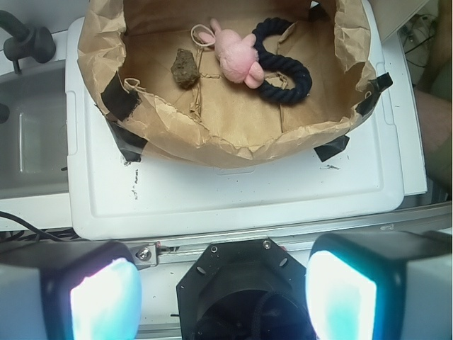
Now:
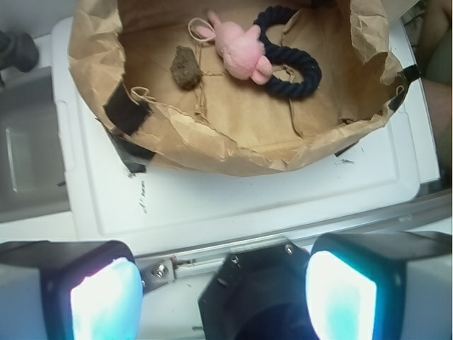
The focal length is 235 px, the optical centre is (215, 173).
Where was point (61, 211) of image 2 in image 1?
[61, 192]
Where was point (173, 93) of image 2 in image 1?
[173, 91]
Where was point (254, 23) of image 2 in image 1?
[252, 32]
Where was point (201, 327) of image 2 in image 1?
[177, 313]
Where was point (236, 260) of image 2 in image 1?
[215, 251]
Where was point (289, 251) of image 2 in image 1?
[267, 246]
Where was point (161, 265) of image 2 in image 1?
[146, 249]
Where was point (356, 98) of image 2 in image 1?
[342, 107]
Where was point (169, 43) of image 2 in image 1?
[173, 46]
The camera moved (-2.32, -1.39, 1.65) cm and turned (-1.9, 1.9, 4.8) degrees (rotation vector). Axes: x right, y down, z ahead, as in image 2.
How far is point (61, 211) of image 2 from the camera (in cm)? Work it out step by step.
Same point in image 1: (61, 192)
Lens distortion: too large to triangulate
Depth by eye ≈ 27.9 cm
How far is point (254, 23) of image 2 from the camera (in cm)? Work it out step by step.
Same point in image 1: (252, 32)
Lens distortion: too large to triangulate
Depth by eye ≈ 25.9 cm
